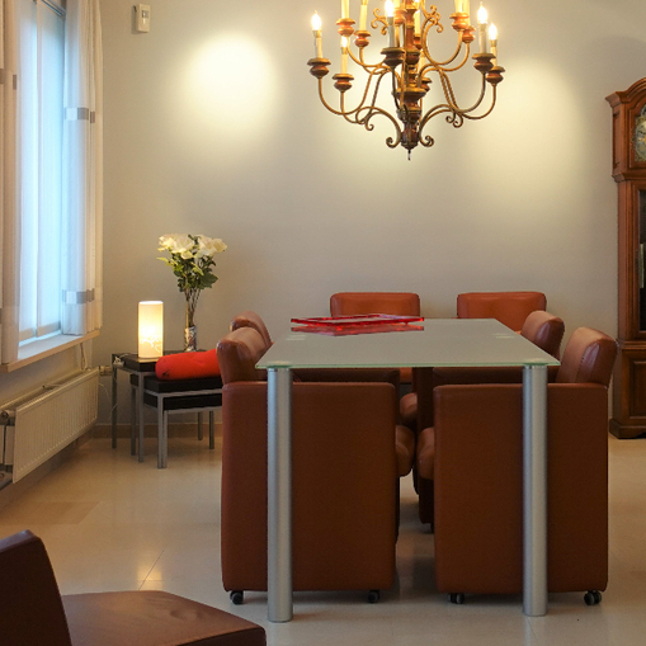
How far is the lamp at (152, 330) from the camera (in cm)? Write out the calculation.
Endpoints: (150, 300), (150, 360)
Physical span ≈ 30.6 cm
Span in the image = 360 - 300 = 60 px
Focal length ≈ 1140 px
Distance = focal length * physical span / span in the image = 1140 * 30.6 / 60 = 581.4 cm
